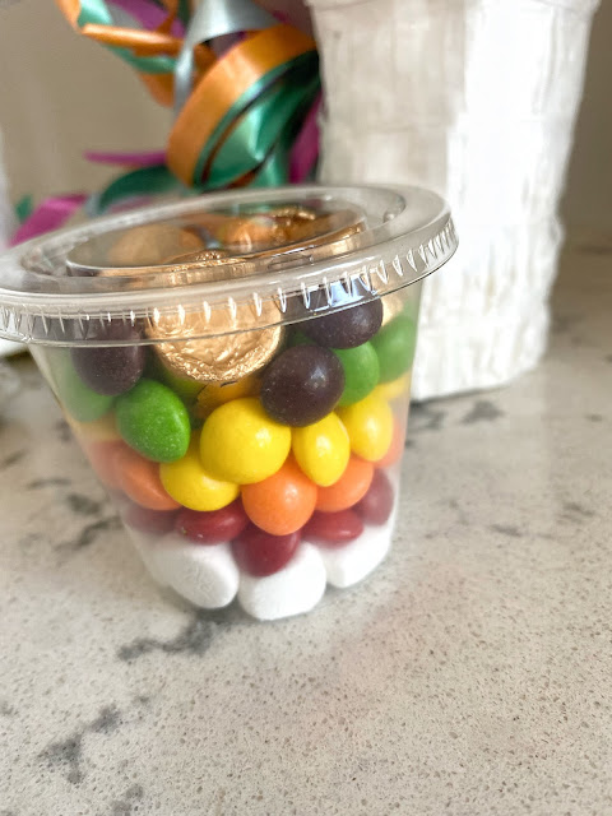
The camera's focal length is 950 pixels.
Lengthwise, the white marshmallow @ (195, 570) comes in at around 1.5 centimeters.
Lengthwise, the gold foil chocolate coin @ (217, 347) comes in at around 1.8 centimeters.
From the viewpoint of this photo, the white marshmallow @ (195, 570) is 14.3 centimeters away.
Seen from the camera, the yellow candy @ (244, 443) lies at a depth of 13.2 centimeters.
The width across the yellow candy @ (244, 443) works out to 1.2 centimeters.
